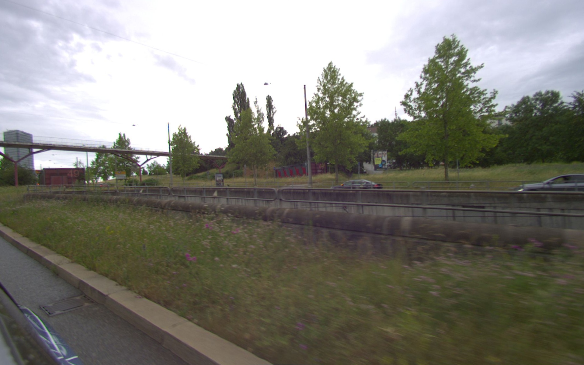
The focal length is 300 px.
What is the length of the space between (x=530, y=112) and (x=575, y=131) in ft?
24.9

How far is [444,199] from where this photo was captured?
1344 cm

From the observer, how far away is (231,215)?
7.18 m

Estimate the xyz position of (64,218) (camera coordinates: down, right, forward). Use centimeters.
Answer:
(99, -619, 841)

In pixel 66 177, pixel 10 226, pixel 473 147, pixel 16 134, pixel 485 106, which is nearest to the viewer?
pixel 10 226

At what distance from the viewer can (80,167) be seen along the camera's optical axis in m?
40.2

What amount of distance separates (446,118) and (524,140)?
2960 cm

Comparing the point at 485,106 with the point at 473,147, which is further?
the point at 473,147

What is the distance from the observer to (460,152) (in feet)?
98.1

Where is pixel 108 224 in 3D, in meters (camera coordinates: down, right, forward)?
(1.12, -4.76, 8.08)

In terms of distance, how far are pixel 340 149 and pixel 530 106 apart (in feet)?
119

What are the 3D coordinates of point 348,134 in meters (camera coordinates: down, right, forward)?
(-5.02, 6.71, 33.22)

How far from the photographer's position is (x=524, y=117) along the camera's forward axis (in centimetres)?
4777

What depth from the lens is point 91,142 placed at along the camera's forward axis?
56.5 metres

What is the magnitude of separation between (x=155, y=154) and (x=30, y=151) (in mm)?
21242

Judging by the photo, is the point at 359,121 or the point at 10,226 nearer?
the point at 10,226

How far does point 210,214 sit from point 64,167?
139 feet

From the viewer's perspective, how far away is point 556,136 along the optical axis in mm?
44675

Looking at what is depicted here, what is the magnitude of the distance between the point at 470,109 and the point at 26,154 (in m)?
64.3

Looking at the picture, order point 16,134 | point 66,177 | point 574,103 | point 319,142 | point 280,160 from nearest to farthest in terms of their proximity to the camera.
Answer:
point 319,142, point 66,177, point 574,103, point 16,134, point 280,160

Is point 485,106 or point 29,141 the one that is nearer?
point 485,106

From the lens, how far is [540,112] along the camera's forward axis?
151 ft

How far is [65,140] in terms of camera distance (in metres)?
53.6
